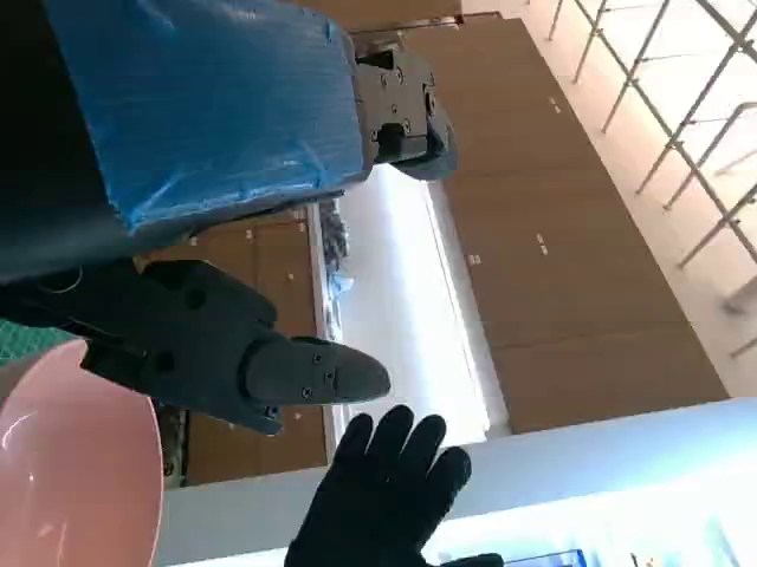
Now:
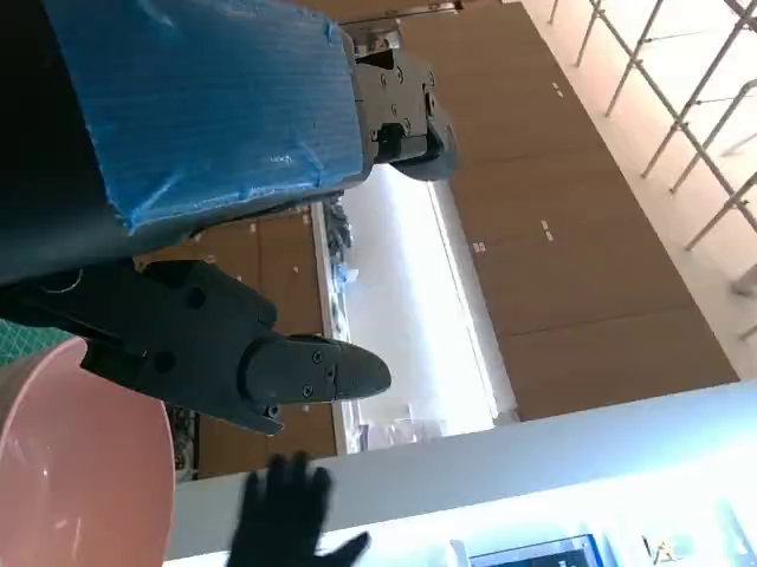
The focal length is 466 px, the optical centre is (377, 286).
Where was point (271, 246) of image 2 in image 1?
[267, 252]
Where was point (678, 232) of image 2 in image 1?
[671, 249]
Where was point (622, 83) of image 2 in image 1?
[619, 101]
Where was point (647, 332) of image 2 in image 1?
[639, 348]
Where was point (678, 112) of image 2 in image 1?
[673, 131]
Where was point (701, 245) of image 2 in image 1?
[694, 262]
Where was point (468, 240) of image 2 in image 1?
[464, 252]
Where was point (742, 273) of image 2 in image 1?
[734, 291]
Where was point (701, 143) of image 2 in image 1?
[696, 162]
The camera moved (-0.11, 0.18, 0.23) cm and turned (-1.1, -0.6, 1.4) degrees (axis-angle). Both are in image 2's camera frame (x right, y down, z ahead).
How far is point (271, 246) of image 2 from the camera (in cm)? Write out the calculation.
Match in image 1: (267, 252)
Lens distortion: small
Corrected for the turn = (267, 252) rotated by (1.1, 0.6, -1.4) degrees = (271, 246)
Disparity in x = 271 − 271 = 0 px, too small to triangulate
Depth ≈ 216.3 cm
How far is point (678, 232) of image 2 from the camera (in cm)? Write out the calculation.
Match in image 1: (671, 249)
Lens distortion: small
Corrected for the turn = (671, 249) rotated by (1.1, 0.6, -1.4) degrees = (677, 232)
Disparity in x = 677 − 678 = -1 px, too small to triangulate
Depth ≈ 236.5 cm
